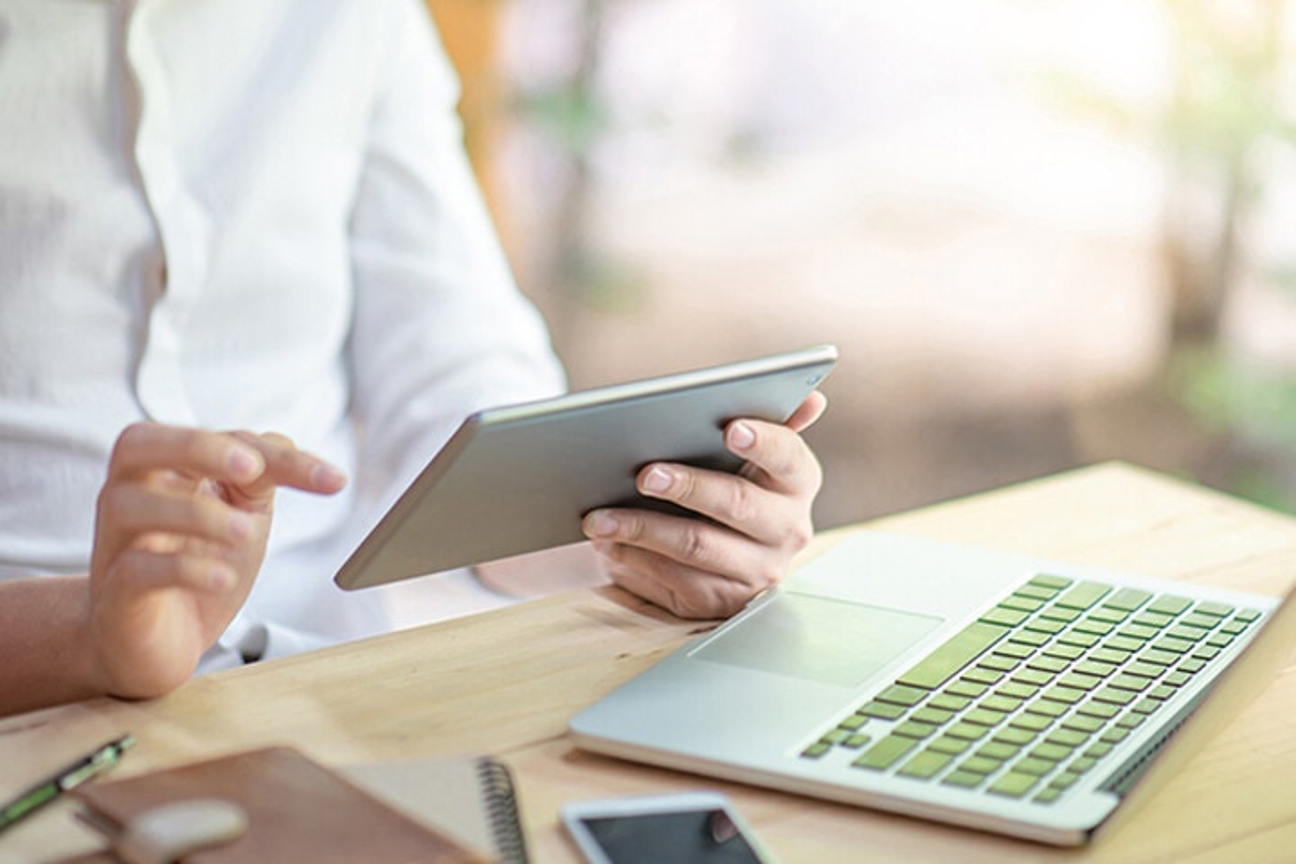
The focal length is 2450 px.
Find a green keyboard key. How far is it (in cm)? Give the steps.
Location: (953, 656)
Endpoints: (906, 684), (1005, 627)
Size in the image = sqrt((1005 - 906)^2 + (684 - 627)^2) = 114 px
Physical size: about 4.8 cm
Distance = focal length * physical size / size in the image = 2450 * 4.8 / 114 = 103.2 cm
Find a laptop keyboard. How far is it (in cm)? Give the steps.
Location: (1035, 690)
Endpoints: (809, 758), (1255, 611)
Size in the image = sqrt((1255 - 809)^2 + (758 - 611)^2) = 470 px
Physical size: about 19.0 cm
Distance = focal length * physical size / size in the image = 2450 * 19.0 / 470 = 99.0 cm
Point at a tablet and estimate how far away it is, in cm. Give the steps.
Location: (571, 465)
Endpoints: (333, 580), (834, 353)
Size in the image = sqrt((834 - 333)^2 + (580 - 353)^2) = 550 px
Physical size: about 22.9 cm
Distance = focal length * physical size / size in the image = 2450 * 22.9 / 550 = 102.0 cm
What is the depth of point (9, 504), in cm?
124.4
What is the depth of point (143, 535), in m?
0.978
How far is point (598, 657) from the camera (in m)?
1.067
